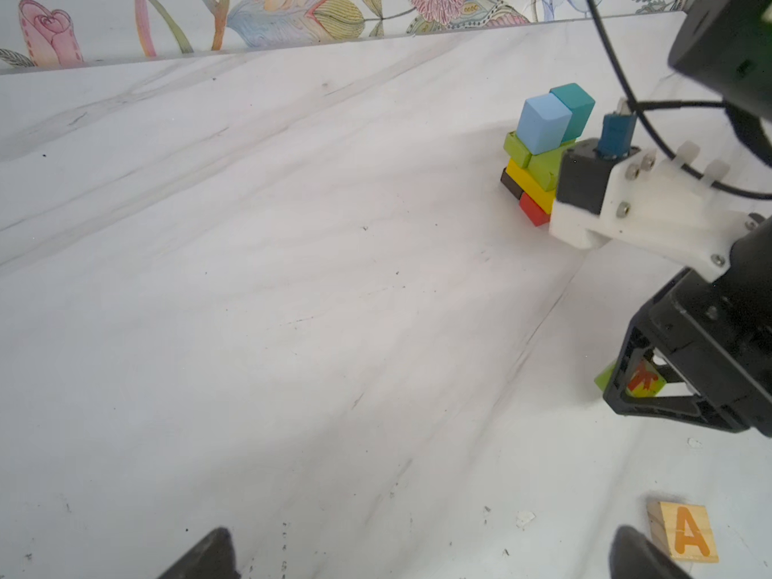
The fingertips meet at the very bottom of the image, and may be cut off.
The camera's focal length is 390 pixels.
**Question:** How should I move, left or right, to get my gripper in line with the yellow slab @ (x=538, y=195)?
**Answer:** Right.

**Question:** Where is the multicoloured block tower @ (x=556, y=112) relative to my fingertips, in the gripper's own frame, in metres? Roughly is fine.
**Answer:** Right: 0.11 metres; up: 0.10 metres; forward: 0.29 metres.

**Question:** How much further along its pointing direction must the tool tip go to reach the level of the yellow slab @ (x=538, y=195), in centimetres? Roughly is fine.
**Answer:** 30 centimetres.

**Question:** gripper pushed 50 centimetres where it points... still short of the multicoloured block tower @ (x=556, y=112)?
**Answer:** No.

